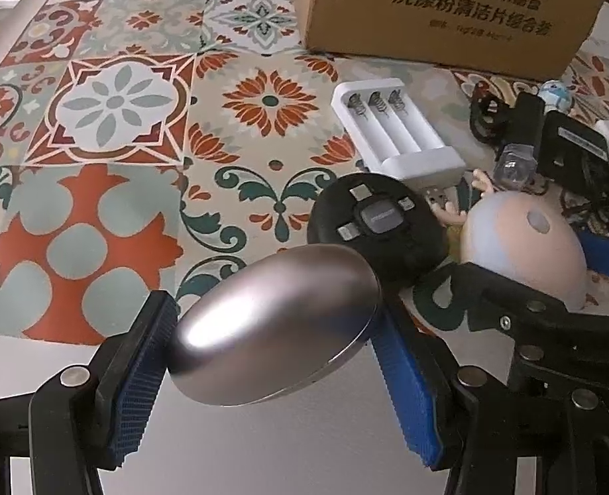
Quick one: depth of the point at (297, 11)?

26 cm

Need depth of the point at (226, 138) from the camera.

20 cm

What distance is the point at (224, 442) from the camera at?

13 cm

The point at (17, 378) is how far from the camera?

13 cm

